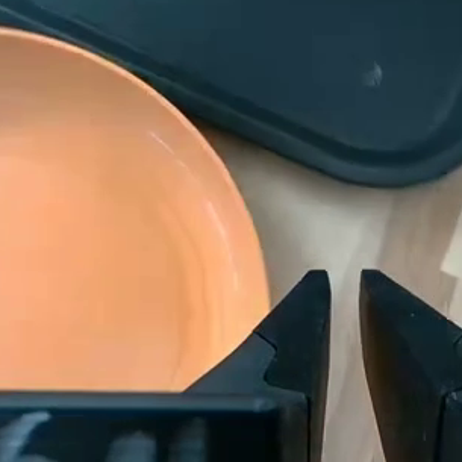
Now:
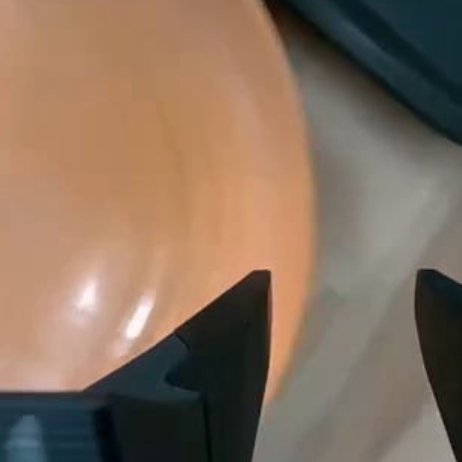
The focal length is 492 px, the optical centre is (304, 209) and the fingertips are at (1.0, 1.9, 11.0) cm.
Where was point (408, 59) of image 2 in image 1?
[313, 138]
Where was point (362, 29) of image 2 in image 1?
[271, 127]
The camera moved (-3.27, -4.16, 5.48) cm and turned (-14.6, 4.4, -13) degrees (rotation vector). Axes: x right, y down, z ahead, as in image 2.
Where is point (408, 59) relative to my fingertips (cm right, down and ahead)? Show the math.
Match in image 1: (313, 138)
Lens distortion: small
With the camera's turn undone = (313, 138) rotated by (14.6, -4.4, 13) degrees = (306, 3)
Shift in x = 306 - 408 = -102 px
Pixels from centre = 306 - 304 = 2 px
Depth = (focal length · move right - pixels from centre · move ahead) / shift = (492 · (-3.27) - 2 · 5.48) / (-102) = (-1608.84 - 10.96) / (-102) = -1619.8 / (-102) = 15.9 cm
Right of the camera = (x - centre x) · depth / focal length = (408 - 304) · 15.9 / 492 = 3.4 cm
Down from the camera = (y - centre y) · depth / focal length = (59 - 209) · 15.9 / 492 = -4.8 cm
From the fingertips = (right, down, depth) - fingertips = (3.4, -4.8, 15.9) - (1.0, 1.9, 11.0) = (2.4, -6.7, 4.9) cm
Between the fingers? no
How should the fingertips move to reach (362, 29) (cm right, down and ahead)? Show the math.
Match in image 1: (271, 127)
Lens distortion: small
With the camera's turn undone = (271, 127) rotated by (14.6, -4.4, 13) degrees = (265, -21)
Shift in x = 265 - 362 = -97 px
Pixels from centre = 265 - 304 = -39 px
Depth = (focal length · move right - pixels from centre · move ahead) / shift = (492 · (-3.27) - (-39) · 5.48) / (-97) = (-1608.84 - (-213.72)) / (-97) = -1395.12 / (-97) = 14.4 cm
Right of the camera = (x - centre x) · depth / focal length = (362 - 304) · 14.4 / 492 = 1.7 cm
Down from the camera = (y - centre y) · depth / focal length = (29 - 209) · 14.4 / 492 = -5.3 cm
From the fingertips = (right, down, depth) - fingertips = (1.7, -5.3, 14.4) - (1.0, 1.9, 11.0) = (0.7, -7.2, 3.4) cm
Between the fingers? no
